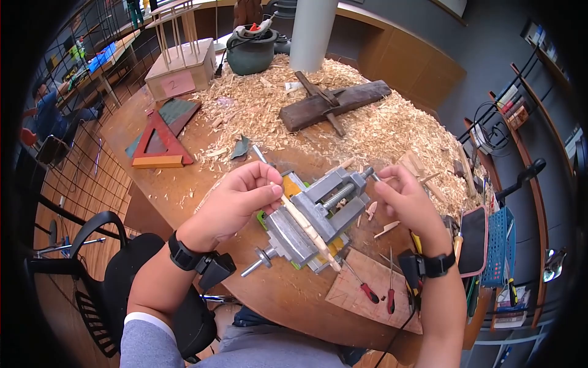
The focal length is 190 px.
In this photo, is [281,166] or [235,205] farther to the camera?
[281,166]

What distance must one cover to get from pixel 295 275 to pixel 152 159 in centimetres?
42.4

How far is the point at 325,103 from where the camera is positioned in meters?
0.45

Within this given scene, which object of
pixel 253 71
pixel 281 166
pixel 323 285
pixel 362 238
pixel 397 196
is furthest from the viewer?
pixel 253 71

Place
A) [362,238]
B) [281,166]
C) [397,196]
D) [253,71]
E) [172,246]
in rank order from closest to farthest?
[172,246]
[397,196]
[362,238]
[281,166]
[253,71]

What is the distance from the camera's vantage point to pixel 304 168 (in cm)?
41.6

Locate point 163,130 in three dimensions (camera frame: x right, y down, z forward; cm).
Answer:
(-36.3, -14.2, 38.8)

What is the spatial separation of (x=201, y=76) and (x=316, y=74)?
346 millimetres

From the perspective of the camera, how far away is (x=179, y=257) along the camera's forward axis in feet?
0.64

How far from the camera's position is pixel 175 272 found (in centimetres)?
21.4

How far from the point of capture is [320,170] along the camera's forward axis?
16.61 inches

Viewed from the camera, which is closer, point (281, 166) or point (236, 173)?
point (236, 173)

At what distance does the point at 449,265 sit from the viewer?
0.656 feet

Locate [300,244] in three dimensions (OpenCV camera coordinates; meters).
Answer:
(0.000, 0.077, 0.230)

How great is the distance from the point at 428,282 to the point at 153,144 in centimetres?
67.7

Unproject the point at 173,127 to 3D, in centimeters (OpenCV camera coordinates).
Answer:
(-33.9, -15.1, 40.1)

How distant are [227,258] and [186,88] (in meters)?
0.51

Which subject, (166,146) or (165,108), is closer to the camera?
(166,146)

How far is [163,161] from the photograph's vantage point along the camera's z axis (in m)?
0.36

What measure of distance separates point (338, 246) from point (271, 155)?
24.1 centimetres

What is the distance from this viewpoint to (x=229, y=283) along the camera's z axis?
0.979ft

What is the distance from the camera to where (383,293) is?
1.042ft

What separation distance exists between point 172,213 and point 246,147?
218mm
